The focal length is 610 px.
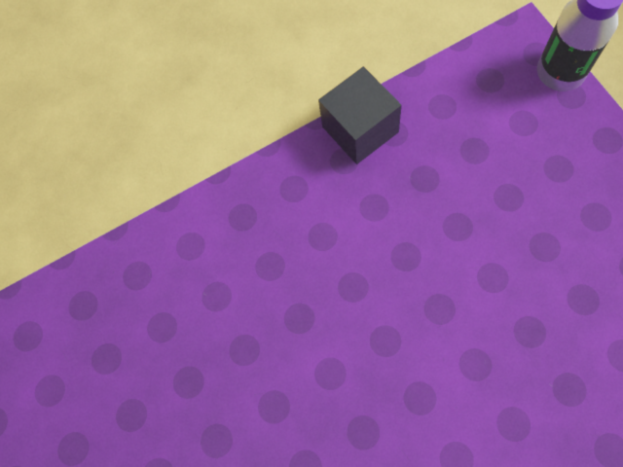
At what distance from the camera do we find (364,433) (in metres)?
0.450

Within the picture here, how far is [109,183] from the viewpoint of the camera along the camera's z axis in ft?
1.749

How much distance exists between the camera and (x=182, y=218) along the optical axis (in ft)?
1.693

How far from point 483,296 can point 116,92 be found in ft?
1.219

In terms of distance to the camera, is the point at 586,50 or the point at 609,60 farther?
the point at 609,60

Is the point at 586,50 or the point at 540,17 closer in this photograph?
the point at 586,50

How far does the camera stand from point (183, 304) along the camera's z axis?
1.618 ft

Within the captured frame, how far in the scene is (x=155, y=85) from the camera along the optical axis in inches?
22.02

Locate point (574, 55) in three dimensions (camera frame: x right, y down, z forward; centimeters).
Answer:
(20.7, -14.0, 47.3)

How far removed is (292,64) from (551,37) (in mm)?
222

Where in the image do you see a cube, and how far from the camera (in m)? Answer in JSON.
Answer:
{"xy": [360, 115], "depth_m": 0.478}

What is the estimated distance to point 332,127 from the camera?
505 millimetres

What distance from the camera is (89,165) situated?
54.0 cm

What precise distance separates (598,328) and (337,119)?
0.845 ft

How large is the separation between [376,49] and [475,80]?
9.4 centimetres

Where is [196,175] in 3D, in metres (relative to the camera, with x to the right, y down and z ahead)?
(-0.100, -0.050, 0.528)

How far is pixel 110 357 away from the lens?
485 millimetres
